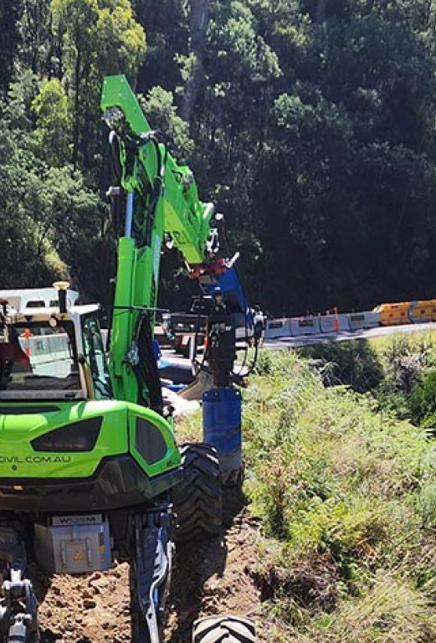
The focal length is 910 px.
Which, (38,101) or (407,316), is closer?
(38,101)

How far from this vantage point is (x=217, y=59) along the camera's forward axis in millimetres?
43680

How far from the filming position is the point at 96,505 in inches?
288

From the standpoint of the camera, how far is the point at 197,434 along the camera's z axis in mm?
15990

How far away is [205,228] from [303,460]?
3898 millimetres

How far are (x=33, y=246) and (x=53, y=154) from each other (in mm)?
3553

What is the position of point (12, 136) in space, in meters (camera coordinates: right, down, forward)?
(-7.06, -6.26, 31.73)

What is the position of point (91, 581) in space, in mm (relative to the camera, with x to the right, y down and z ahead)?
(-1478, 3040, 10366)

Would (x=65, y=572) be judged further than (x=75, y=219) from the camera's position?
No

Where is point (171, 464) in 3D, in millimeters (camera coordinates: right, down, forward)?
(-427, 1304, 8238)

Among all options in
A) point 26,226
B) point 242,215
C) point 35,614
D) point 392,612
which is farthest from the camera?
point 242,215

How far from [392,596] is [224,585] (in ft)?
6.92

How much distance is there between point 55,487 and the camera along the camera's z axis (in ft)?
23.3

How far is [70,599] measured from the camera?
9.89m

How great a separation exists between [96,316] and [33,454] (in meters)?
1.59

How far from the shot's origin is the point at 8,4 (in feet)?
127

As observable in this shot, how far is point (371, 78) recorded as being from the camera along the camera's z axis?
48685mm

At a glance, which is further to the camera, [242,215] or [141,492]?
[242,215]

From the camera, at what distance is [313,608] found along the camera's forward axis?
1026cm

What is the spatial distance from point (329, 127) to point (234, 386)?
33.9 metres

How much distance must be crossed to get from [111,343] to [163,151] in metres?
2.35

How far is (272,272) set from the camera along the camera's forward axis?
4756 cm

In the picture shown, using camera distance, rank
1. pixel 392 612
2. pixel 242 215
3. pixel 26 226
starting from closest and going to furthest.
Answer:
1. pixel 392 612
2. pixel 26 226
3. pixel 242 215
